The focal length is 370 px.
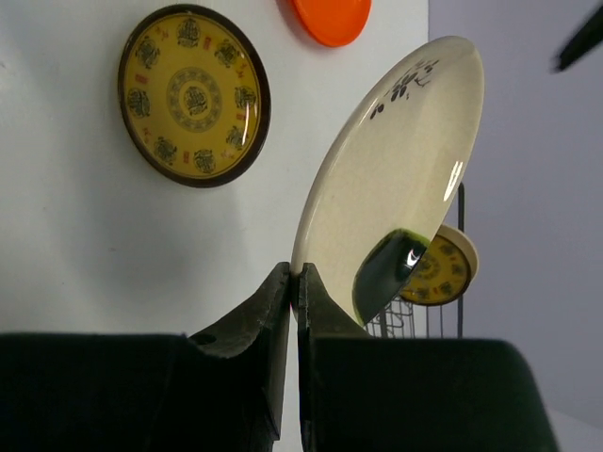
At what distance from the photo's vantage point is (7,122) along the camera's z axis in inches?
9.25

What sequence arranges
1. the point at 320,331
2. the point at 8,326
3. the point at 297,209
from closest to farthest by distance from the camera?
the point at 320,331, the point at 8,326, the point at 297,209

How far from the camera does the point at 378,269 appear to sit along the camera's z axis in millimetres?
209

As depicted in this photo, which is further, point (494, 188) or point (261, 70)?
point (494, 188)

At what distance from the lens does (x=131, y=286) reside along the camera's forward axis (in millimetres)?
316

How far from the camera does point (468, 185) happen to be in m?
0.69

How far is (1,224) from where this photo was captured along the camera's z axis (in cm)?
24.2

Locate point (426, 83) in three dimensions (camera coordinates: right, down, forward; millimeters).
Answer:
(51, -62, 162)

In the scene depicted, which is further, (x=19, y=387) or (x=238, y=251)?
(x=238, y=251)

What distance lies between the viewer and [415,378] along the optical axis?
0.102ft

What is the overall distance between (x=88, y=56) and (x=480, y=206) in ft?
2.14

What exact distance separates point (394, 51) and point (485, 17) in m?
0.16

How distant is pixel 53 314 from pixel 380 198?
0.843 feet

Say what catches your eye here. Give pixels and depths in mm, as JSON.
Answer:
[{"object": "cream plate", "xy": [397, 159], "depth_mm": 183}]

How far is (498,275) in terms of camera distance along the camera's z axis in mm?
720

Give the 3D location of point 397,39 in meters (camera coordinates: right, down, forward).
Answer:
(0.133, -0.282, 0.561)

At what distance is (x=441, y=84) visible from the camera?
0.17m

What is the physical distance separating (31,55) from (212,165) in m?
0.15
